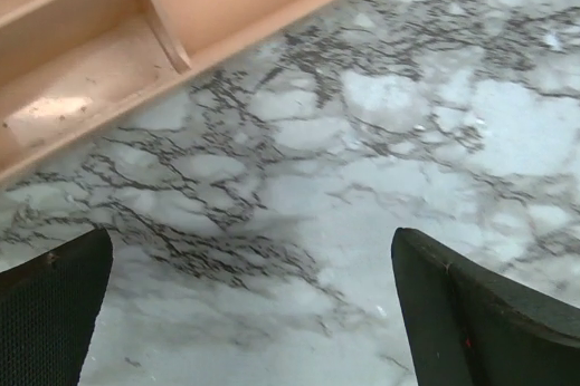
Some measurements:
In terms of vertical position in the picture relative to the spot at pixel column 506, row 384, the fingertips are further up.
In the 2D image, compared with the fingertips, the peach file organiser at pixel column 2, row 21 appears higher.
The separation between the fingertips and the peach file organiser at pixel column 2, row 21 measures 87 mm.
